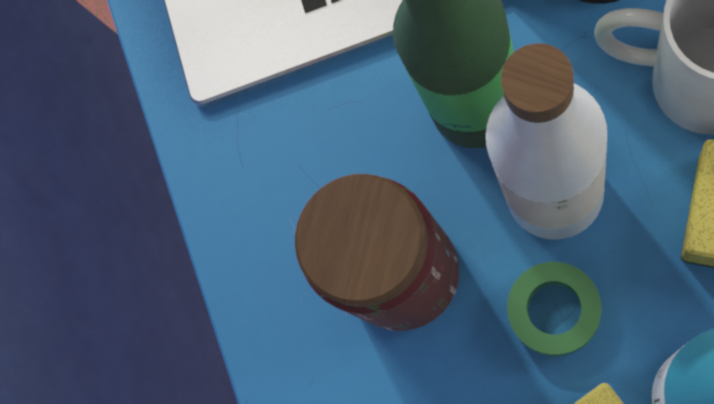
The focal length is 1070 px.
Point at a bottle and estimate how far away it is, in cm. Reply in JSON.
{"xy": [547, 144], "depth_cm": 49.1}
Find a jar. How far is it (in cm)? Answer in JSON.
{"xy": [376, 252], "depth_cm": 54.5}
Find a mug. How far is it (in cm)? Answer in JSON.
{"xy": [672, 68], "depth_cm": 58.4}
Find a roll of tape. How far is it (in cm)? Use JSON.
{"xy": [567, 280], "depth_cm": 63.5}
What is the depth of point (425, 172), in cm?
68.7
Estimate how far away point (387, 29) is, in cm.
69.9
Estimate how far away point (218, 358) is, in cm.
118.5
